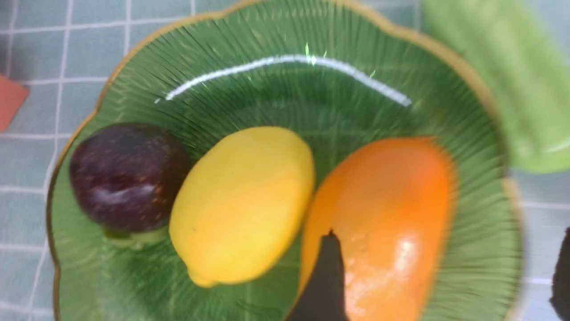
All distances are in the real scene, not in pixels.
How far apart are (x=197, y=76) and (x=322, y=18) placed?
0.082 meters

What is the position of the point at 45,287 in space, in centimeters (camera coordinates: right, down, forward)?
(-16.8, 8.1, 27.4)

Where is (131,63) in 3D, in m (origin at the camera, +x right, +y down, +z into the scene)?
(-0.094, -0.060, 0.236)

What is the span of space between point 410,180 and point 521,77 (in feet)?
0.256

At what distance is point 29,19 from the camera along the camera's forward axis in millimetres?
307

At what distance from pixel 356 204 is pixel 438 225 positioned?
3.4 centimetres

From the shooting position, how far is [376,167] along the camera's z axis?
17.8 centimetres

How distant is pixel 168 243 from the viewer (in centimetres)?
25.9

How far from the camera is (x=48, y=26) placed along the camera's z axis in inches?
11.88

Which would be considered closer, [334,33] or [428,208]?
[428,208]

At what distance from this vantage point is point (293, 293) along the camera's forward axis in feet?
0.793

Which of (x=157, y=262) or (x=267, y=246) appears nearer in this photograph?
(x=267, y=246)

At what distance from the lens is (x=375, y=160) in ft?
0.592

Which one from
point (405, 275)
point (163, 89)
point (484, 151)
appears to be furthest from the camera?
point (163, 89)

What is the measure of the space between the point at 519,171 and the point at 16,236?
32.8cm

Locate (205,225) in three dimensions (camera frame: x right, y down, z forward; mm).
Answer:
(-40, 26, 182)

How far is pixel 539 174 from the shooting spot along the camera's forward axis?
0.732 feet

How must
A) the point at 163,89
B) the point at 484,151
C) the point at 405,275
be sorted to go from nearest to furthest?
1. the point at 405,275
2. the point at 484,151
3. the point at 163,89

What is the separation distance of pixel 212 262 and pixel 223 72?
4.64 inches

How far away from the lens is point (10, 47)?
1.007 feet

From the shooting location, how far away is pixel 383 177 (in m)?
0.173

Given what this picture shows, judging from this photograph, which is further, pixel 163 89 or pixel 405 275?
pixel 163 89

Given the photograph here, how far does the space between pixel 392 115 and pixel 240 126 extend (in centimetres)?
9.3
